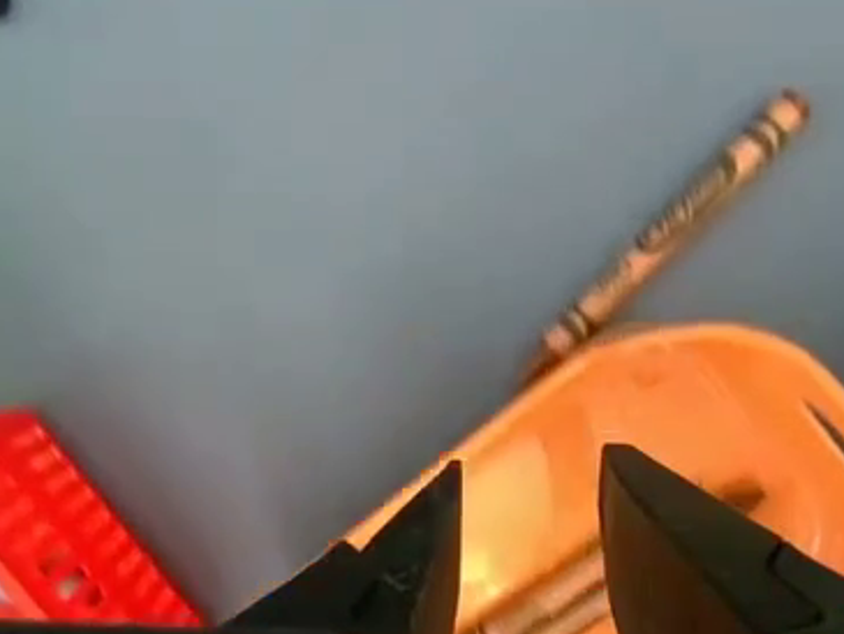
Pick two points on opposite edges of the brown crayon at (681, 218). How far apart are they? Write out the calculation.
Actual span ≈ 9.2 cm
Endpoints: (520, 380), (803, 97)
Span in the image = √((803 − 520)² + (380 − 97)²) = 400 px
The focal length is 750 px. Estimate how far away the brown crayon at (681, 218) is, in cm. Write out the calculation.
Distance from the camera = focal length × actual span ÷ span in the image = 750 × 9.2 ÷ 400 = 17.2 cm
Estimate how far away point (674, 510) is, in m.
0.08
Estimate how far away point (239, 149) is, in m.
0.18
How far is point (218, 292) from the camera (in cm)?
19.4
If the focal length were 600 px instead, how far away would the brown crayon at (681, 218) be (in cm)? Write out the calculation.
Distance from the camera = focal length × actual span ÷ span in the image = 600 × 9.2 ÷ 400 = 13.8 cm
